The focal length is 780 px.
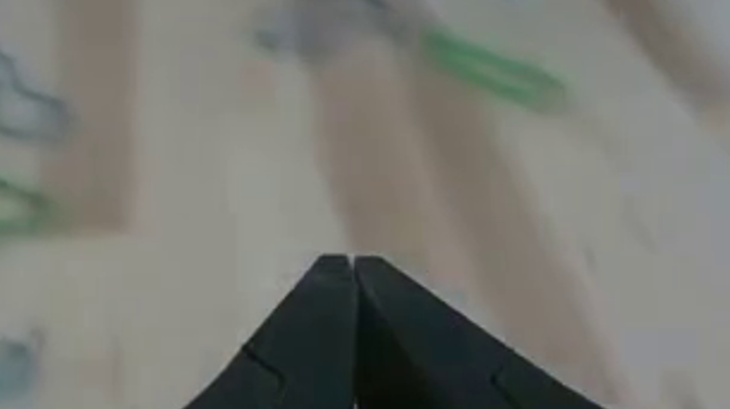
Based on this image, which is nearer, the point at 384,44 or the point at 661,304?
the point at 661,304

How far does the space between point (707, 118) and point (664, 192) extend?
60mm

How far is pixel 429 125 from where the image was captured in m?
0.376

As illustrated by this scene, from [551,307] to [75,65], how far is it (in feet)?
0.903

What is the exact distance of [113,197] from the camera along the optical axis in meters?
0.338

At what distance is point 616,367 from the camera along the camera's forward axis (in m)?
0.286

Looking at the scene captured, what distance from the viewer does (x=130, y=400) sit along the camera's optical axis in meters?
0.269

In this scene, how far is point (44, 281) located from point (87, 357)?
0.145 feet

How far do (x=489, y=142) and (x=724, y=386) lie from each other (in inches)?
5.52

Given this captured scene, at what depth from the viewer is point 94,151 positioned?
358 mm

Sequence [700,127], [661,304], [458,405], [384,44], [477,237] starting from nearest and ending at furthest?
[458,405] → [661,304] → [477,237] → [700,127] → [384,44]

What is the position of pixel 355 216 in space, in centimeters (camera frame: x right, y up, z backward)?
(-0.5, -0.5, -33.3)

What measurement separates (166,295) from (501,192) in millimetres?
149

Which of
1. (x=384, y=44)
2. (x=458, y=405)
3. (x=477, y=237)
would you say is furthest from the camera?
(x=384, y=44)

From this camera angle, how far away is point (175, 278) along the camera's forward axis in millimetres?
308

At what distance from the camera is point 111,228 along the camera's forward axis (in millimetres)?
326

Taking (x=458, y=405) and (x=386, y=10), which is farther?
(x=386, y=10)

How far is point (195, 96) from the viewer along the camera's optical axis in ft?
1.276

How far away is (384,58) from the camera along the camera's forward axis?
1.358 feet

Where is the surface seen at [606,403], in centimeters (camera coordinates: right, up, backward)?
(8.0, -6.6, -27.6)

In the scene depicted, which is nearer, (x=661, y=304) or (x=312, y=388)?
(x=312, y=388)

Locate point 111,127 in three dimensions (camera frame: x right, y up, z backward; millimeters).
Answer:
(-126, 38, -371)
